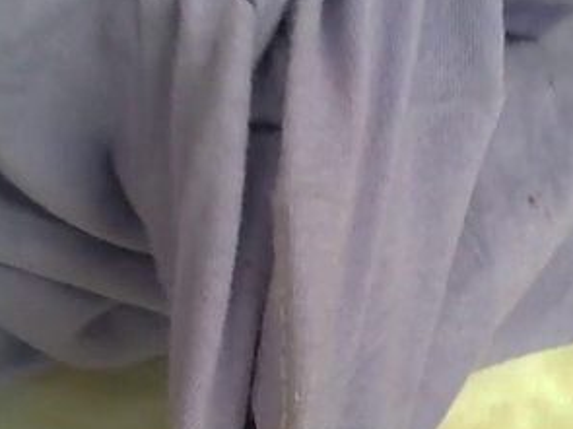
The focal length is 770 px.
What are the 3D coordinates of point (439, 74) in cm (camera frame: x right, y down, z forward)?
(2.5, -2.3, 12.7)

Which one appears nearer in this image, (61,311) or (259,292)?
(259,292)

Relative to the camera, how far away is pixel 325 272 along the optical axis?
0.099 meters

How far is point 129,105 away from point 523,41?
12.8 cm

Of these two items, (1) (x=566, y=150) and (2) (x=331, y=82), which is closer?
(2) (x=331, y=82)

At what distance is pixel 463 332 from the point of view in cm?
15.6

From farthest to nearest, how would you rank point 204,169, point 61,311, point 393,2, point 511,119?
point 511,119 → point 61,311 → point 393,2 → point 204,169

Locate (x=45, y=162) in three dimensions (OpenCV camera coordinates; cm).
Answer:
(-3.9, -0.8, 12.3)

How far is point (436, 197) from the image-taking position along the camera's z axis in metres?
0.122

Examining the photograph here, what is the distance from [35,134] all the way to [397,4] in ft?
0.195

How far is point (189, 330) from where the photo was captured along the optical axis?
94 mm

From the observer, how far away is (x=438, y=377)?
0.496 ft

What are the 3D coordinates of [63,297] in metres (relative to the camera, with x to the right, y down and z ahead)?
(-0.042, 0.016, 0.144)

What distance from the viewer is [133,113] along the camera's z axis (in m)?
0.118

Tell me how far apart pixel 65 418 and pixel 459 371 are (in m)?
0.083

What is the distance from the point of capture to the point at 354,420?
0.105 meters

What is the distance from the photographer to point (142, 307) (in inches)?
5.68

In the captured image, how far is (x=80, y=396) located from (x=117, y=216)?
5.1cm

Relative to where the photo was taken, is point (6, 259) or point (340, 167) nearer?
point (340, 167)

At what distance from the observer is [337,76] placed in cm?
10.9

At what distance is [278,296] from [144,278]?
0.053 meters

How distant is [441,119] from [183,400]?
63 mm

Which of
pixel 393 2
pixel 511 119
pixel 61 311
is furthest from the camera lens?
pixel 511 119
